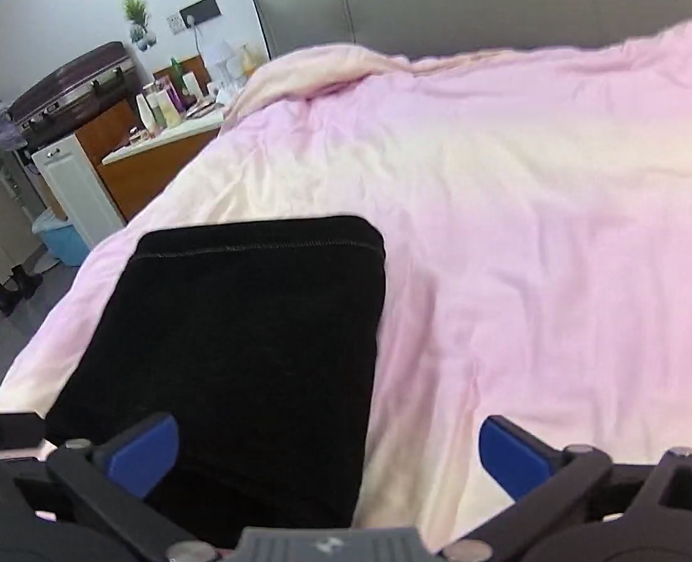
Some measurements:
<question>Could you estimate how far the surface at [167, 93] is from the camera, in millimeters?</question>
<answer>around 1447 mm</answer>
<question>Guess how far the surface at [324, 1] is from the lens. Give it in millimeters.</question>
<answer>around 1151 mm</answer>
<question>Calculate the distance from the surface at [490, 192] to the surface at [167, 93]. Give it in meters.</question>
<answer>around 1.32 m</answer>
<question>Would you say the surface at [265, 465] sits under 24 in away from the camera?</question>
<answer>yes</answer>
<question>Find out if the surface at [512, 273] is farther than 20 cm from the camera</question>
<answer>yes</answer>
